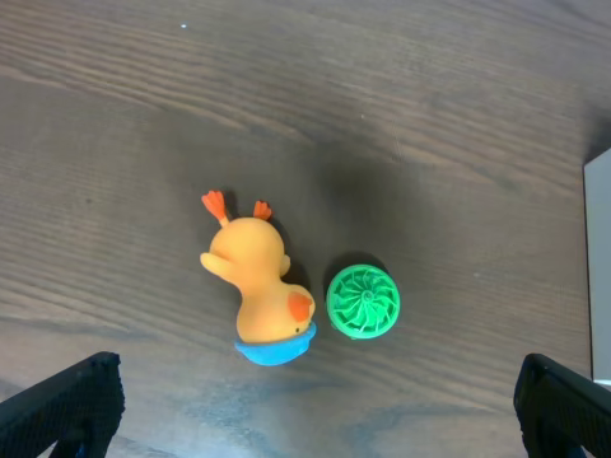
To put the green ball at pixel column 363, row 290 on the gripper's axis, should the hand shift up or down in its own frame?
Down.
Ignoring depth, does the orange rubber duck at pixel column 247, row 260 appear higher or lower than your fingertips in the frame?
Higher.
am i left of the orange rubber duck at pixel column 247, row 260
No.
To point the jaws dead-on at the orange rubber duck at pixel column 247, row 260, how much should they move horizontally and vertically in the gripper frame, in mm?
Left 43 millimetres and down 65 millimetres.
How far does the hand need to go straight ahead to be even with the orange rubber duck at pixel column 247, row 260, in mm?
~164 millimetres.
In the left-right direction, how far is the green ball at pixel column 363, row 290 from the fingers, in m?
Right 0.035 metres.
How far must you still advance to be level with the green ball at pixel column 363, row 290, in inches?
~6.6 inches.
